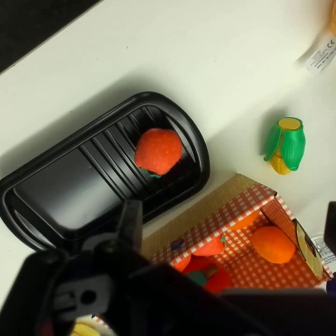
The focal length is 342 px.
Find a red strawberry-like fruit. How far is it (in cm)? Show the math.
Location: (159, 151)
Edge pixels: (145, 170), (171, 130)
Apparent span = √((171 - 145)² + (170 - 130)²) = 48 px
True span ≈ 5.4 cm
Distance = focal length · true span / apparent span = 342 · 5.4 / 48 = 38.5 cm
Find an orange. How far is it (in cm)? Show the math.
Location: (273, 244)
Edge pixels: (258, 228), (288, 262)
Apparent span = √((288 - 258)² + (262 - 228)²) = 45 px
True span ≈ 6.0 cm
Distance = focal length · true span / apparent span = 342 · 6.0 / 45 = 45.6 cm
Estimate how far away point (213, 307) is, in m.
0.080
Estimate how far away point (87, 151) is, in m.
0.409
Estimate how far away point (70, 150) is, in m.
0.380
